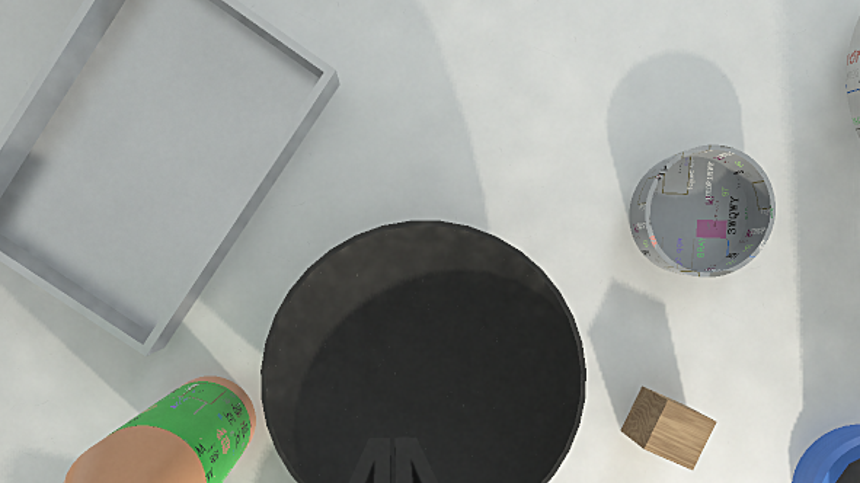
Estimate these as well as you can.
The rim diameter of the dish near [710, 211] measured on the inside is 7.6 centimetres.
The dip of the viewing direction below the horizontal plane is 85 degrees.
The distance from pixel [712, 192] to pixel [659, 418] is 15.2 centimetres.
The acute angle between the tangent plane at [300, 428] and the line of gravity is 26 degrees.
